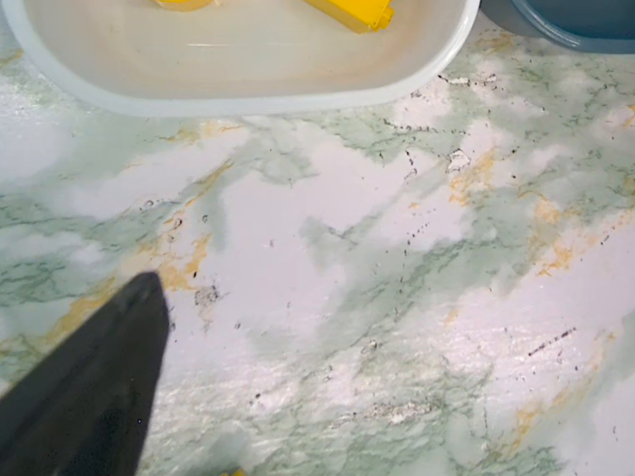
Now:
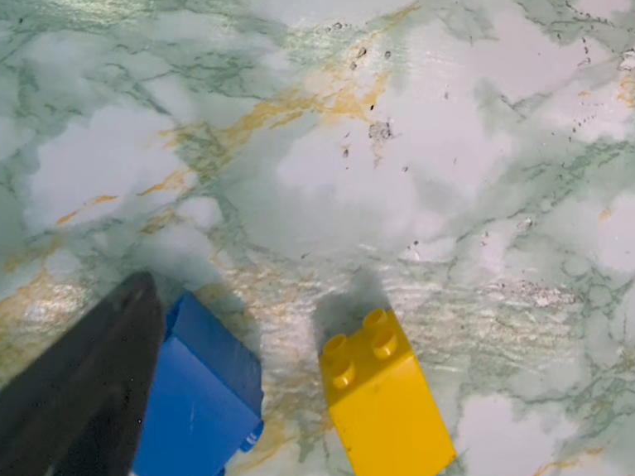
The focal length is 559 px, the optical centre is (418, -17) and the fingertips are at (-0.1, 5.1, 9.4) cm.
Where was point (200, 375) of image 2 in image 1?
out of view
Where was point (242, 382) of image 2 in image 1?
out of view
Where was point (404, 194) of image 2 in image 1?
[239, 351]
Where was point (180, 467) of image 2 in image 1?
out of view
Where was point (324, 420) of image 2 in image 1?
out of view
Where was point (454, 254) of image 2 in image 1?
[300, 397]
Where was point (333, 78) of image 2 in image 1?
[150, 256]
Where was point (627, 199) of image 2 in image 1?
[472, 295]
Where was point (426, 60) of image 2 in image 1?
[246, 213]
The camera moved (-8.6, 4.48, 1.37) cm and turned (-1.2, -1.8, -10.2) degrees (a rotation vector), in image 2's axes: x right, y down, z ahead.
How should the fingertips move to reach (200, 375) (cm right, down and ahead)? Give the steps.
In image 1: out of view, so can't triangulate
Depth ≈ 17.1 cm
Right of the camera ≈ -6.7 cm
Down from the camera ≈ 11.3 cm
From the fingertips = (right, down, depth) − fingertips = (-6.7, 11.3, 17.1) − (-0.1, 5.1, 9.4) = (-6.6, 6.2, 7.7) cm
Between the fingers? no
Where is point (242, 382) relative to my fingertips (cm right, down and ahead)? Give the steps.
In image 1: out of view, so can't triangulate
Depth ≈ 18.3 cm
Right of the camera ≈ -5.8 cm
Down from the camera ≈ 12.3 cm
From the fingertips = (right, down, depth) − fingertips = (-5.8, 12.3, 18.3) − (-0.1, 5.1, 9.4) = (-5.7, 7.2, 8.9) cm
Between the fingers? no
